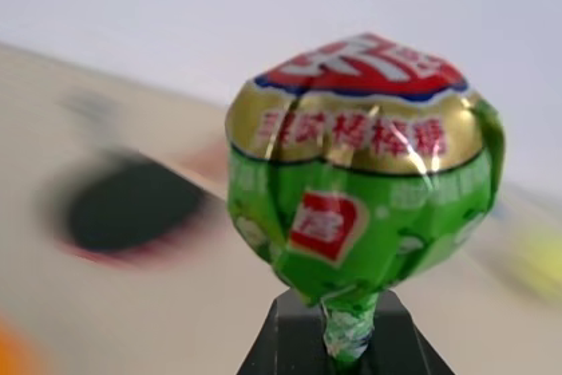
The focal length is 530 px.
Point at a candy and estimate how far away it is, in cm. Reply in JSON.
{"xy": [368, 150], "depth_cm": 5.9}
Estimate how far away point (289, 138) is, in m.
0.061
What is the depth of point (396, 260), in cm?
6.1
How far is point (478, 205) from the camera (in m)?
0.063
